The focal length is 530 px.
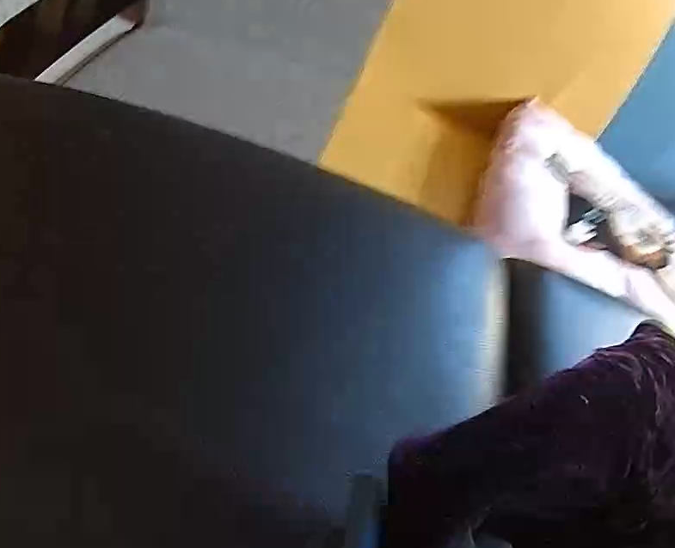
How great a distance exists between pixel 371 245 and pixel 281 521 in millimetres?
173

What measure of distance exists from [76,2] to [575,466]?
0.999m

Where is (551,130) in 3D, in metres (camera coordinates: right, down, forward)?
(0.298, -0.213, 0.698)

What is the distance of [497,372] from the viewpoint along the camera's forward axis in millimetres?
297

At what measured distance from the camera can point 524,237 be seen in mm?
560

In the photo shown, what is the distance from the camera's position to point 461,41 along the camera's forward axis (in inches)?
28.23

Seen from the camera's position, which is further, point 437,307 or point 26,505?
point 437,307

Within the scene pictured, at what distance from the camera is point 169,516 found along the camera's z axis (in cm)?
19.9

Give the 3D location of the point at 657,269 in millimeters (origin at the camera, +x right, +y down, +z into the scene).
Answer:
(418, -17, 608)

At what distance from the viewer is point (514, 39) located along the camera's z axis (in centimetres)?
70.0

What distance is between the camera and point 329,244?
31.4 centimetres

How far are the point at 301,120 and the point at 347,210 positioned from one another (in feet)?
1.193

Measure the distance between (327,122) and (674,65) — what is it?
0.543 meters

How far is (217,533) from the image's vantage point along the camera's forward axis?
0.199m

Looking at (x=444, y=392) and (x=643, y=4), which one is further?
(x=643, y=4)

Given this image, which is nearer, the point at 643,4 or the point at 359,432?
the point at 359,432

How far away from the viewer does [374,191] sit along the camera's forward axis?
0.348 meters
